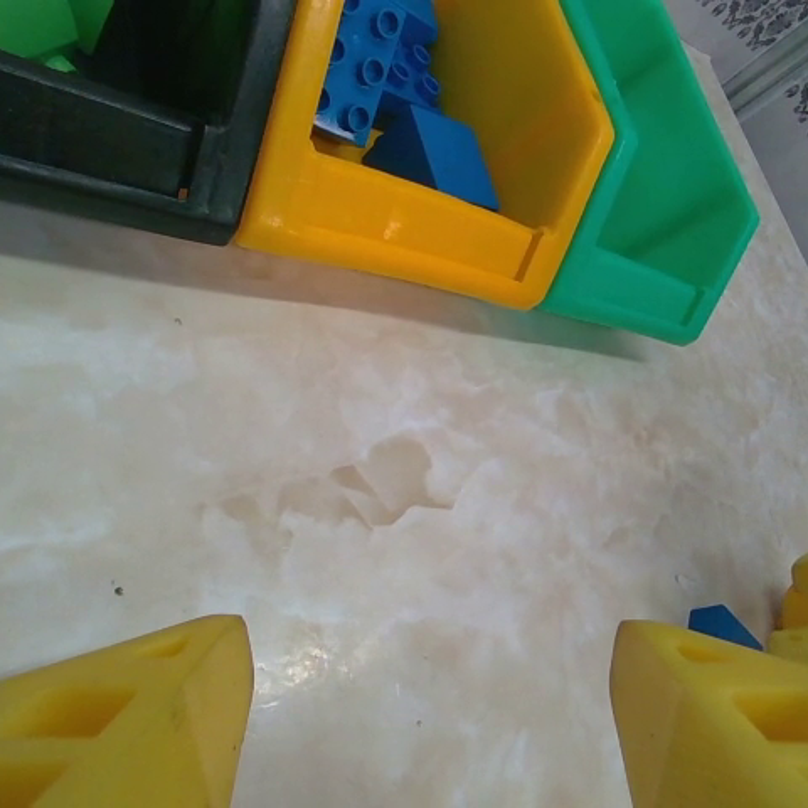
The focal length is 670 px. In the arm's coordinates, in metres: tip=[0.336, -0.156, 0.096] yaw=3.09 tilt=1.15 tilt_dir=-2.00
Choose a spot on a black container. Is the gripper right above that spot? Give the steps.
Black container: at (143, 142)
Going straight down, the gripper lands at: (195, 710)
Error right in the picture ~ -0.053 m
Error up in the picture ~ 0.108 m
Picture right, in the arm's axes = (cos(yaw), sin(yaw)) = (cos(3.09), sin(3.09)) = (-0.999, 0.052)
Picture up, in the arm's axes = (-sin(yaw), cos(yaw)) = (-0.052, -0.999)
Move = error right * picture right + error up * picture up = -0.053 * (-0.999, 0.052) + 0.108 * (-0.052, -0.999) = (0.047, -0.111) m
Target = tip + move = (0.336, -0.156) + (0.047, -0.111) = (0.383, -0.267) m
Distance to move = sqrt(0.047**2 + (-0.111)**2) = 0.121 m
Lined up (within 0.02 m)? 0.121 >= 0.02, so no
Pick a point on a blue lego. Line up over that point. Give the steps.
Blue lego: at (431, 150)
Going straight down, the gripper lands at: (195, 710)
Error right in the picture ~ 0.033 m
Error up in the picture ~ 0.180 m
Picture right, in the arm's axes = (cos(yaw), sin(yaw)) = (cos(3.09), sin(3.09)) = (-0.999, 0.052)
Picture up, in the arm's axes = (-sin(yaw), cos(yaw)) = (-0.052, -0.999)
Move = error right * picture right + error up * picture up = 0.033 * (-0.999, 0.052) + 0.180 * (-0.052, -0.999) = (-0.042, -0.178) m
Target = tip + move = (0.336, -0.156) + (-0.042, -0.178) = (0.294, -0.334) m
Distance to move = sqrt((-0.042)**2 + (-0.178)**2) = 0.183 m
Lined up before the move (within 0.02 m)? 0.183 >= 0.02, so no
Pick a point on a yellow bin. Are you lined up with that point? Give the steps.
Yellow bin: at (510, 68)
Going straight down, the gripper lands at: (195, 710)
Error right in the picture ~ 0.053 m
Error up in the picture ~ 0.223 m
Picture right, in the arm's axes = (cos(yaw), sin(yaw)) = (cos(3.09), sin(3.09)) = (-0.999, 0.052)
Picture up, in the arm's axes = (-sin(yaw), cos(yaw)) = (-0.052, -0.999)
Move = error right * picture right + error up * picture up = 0.053 * (-0.999, 0.052) + 0.223 * (-0.052, -0.999) = (-0.065, -0.220) m
Target = tip + move = (0.336, -0.156) + (-0.065, -0.220) = (0.271, -0.376) m
Distance to move = sqrt((-0.065)**2 + (-0.220)**2) = 0.229 m
Lined up (within 0.02 m)? 0.229 >= 0.02, so no
